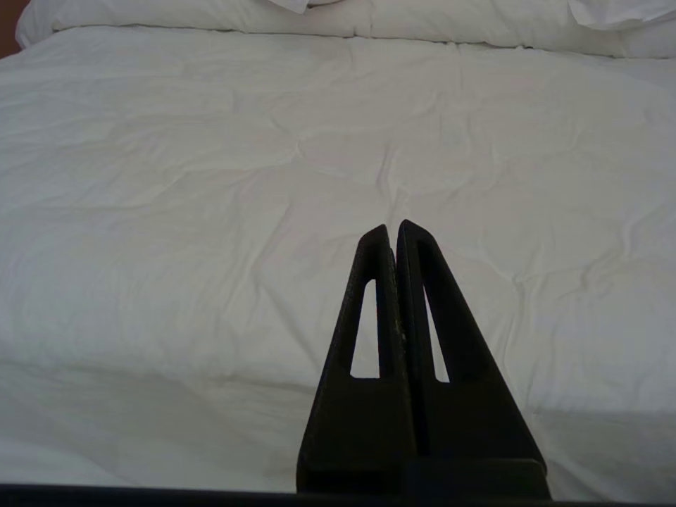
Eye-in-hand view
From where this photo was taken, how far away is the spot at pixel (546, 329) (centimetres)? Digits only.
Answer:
45
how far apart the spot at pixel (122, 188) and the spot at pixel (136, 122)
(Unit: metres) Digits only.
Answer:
0.19
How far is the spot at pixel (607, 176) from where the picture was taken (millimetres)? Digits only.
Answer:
666
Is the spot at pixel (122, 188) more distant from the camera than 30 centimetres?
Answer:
Yes
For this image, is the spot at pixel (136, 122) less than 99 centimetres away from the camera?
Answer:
Yes
